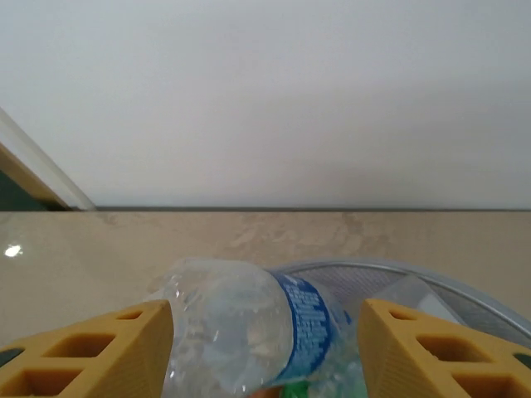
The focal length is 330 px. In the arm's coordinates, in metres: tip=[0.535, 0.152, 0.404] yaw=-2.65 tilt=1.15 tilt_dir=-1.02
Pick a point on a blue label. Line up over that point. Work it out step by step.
Blue label: pixel (308, 327)
Going straight down, the gripper lands at: (284, 360)
Error right in the image ≈ 0.010 m
Error up in the image ≈ 0.017 m
Image right, in the arm's axes = (cos(yaw), sin(yaw)) = (cos(-2.65), sin(-2.65)) = (-0.882, -0.472)
Image up, in the arm's axes = (-sin(yaw), cos(yaw)) = (0.472, -0.882)
Move = error right * image right + error up * image up = 0.010 * (-0.882, -0.472) + 0.017 * (0.472, -0.882) = (-0.001, -0.020) m
Target = tip + move = (0.535, 0.152) + (-0.001, -0.020) = (0.534, 0.132) m
Length of the move = sqrt((-0.001)^2 + (-0.020)^2) = 0.02002 m
Lined up already (within 0.02 m)? 0.02002 >= 0.02, so no
